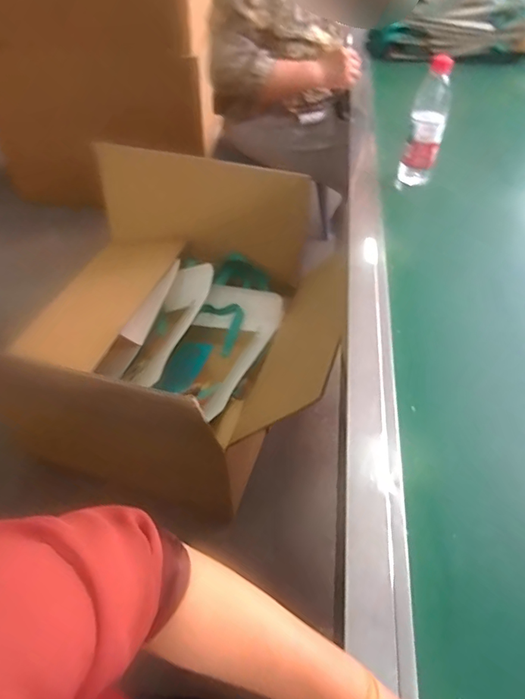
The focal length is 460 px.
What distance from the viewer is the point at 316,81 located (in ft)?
3.765

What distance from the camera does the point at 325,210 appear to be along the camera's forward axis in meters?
1.705

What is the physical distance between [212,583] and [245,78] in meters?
1.109

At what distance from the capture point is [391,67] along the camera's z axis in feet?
5.150

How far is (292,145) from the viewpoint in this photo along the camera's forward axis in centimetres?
136.7

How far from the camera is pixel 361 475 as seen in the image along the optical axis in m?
0.504

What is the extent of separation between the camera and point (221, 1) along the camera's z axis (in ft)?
3.407

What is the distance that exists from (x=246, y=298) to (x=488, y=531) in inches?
29.39

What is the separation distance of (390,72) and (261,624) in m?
1.734

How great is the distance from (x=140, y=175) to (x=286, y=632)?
4.178ft

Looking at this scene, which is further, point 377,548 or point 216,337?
point 216,337

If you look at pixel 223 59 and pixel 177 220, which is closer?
pixel 223 59

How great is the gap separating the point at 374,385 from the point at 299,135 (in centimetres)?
101.0

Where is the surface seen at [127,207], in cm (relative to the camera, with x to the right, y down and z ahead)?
(-40.1, -42.0, 137.5)

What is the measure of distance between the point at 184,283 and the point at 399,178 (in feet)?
1.874

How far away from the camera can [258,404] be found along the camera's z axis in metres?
1.021

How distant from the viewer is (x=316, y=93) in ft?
4.209

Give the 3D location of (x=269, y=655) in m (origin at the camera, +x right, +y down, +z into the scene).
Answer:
(0.005, 0.224, 0.339)

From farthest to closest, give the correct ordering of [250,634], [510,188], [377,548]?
[510,188], [377,548], [250,634]

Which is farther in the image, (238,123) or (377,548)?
(238,123)

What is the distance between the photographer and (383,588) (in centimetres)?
43.5

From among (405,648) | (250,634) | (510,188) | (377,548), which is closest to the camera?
(250,634)

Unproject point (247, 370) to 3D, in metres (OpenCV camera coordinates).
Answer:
(-0.036, 0.048, 1.093)
